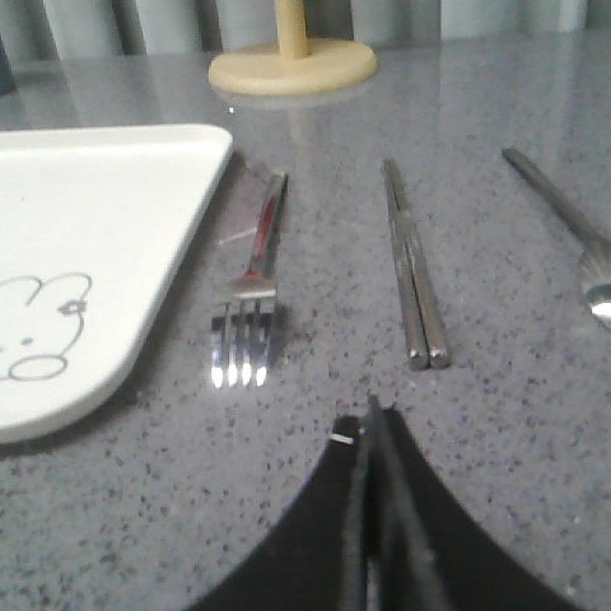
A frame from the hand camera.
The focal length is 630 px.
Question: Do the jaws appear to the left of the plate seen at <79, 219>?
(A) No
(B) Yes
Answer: (A)

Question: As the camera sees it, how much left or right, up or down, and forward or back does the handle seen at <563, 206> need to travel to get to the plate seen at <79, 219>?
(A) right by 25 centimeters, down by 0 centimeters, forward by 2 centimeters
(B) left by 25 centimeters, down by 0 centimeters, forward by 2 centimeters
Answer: (B)

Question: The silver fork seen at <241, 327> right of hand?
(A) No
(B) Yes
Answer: (A)

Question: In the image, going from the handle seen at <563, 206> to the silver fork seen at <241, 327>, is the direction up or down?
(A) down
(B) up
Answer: (A)

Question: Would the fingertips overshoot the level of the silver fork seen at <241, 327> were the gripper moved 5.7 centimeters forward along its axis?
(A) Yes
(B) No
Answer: (B)

